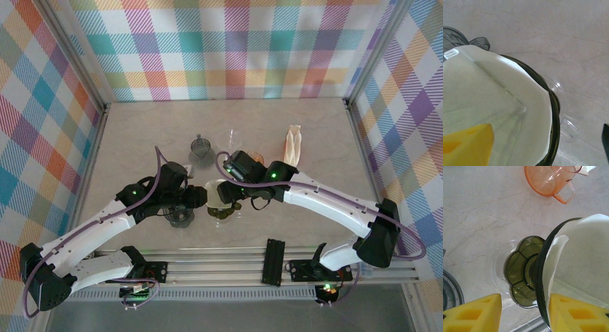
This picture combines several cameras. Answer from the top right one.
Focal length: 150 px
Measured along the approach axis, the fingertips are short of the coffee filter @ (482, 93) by 3.4cm.
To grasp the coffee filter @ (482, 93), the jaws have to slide left.
